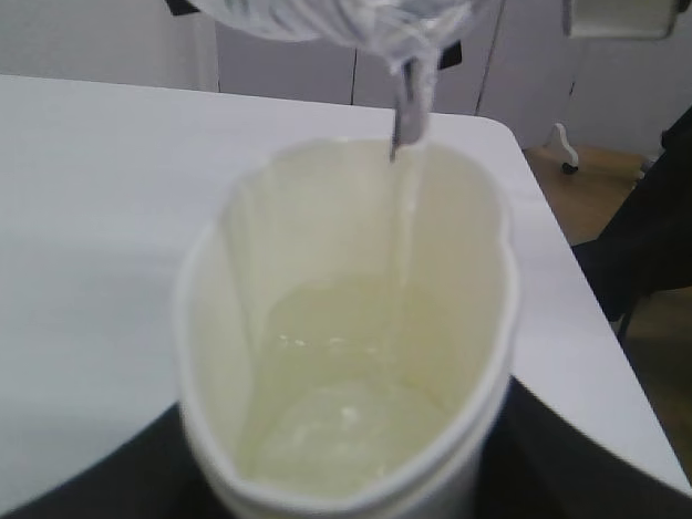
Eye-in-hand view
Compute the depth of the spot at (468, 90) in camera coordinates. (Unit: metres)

1.522

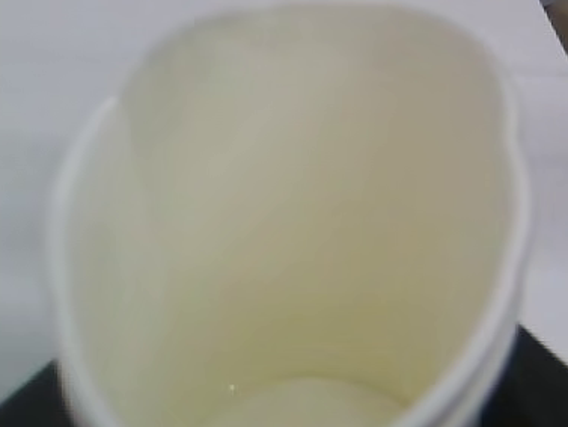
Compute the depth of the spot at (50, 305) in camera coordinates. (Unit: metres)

0.242

